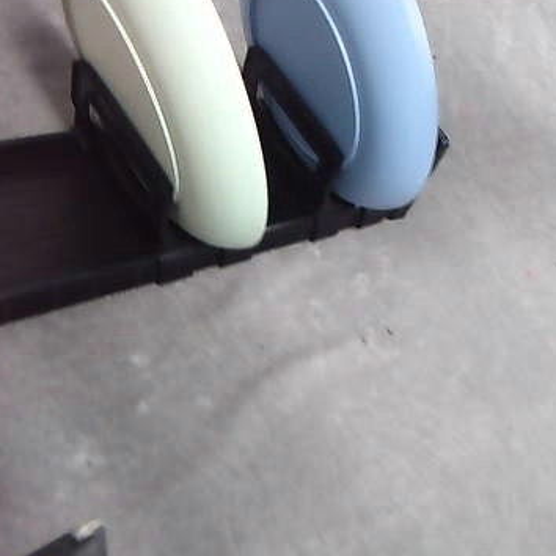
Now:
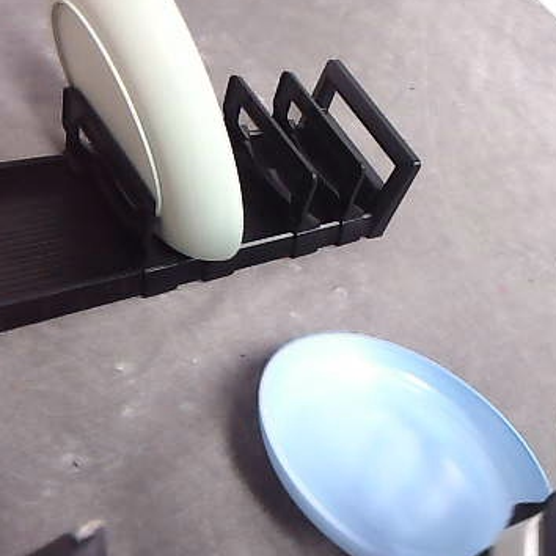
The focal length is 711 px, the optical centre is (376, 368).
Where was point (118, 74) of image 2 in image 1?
[134, 50]
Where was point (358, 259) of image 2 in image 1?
[381, 243]
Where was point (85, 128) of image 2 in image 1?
[96, 103]
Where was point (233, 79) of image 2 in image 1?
[252, 50]
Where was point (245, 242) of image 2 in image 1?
[266, 228]
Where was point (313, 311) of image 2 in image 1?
[333, 298]
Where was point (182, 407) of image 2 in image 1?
[199, 402]
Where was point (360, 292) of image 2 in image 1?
[382, 278]
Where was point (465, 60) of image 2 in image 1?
[489, 26]
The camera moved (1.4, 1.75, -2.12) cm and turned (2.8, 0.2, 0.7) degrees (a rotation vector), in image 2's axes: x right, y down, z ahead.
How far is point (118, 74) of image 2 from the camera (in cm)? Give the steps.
In image 1: (134, 50)
Lens distortion: small
With the camera's turn undone = (134, 50) rotated by (-2.8, -0.2, -0.7) degrees = (133, 93)
Parallax in y = 93 - 74 = 19 px
Pixels from centre = 93 - 368 = -275 px
Depth = (focal length · move down - pixels from centre · move ahead) / parallax = (711 · 1.75 - (-275) · (-2.12)) / 19 = (1244.25 - 583) / 19 = 661.25 / 19 = 34.8 cm
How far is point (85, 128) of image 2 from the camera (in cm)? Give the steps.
In image 1: (96, 103)
Lens distortion: small
With the camera's turn undone = (96, 103) rotated by (-2.8, -0.2, -0.7) degrees = (95, 145)
Parallax in y = 145 - 128 = 17 px
Pixels from centre = 145 - 368 = -223 px
Depth = (focal length · move down - pixels from centre · move ahead) / parallax = (711 · 1.75 - (-223) · (-2.12)) / 17 = (1244.25 - 472.76) / 17 = 771.49 / 17 = 45.4 cm
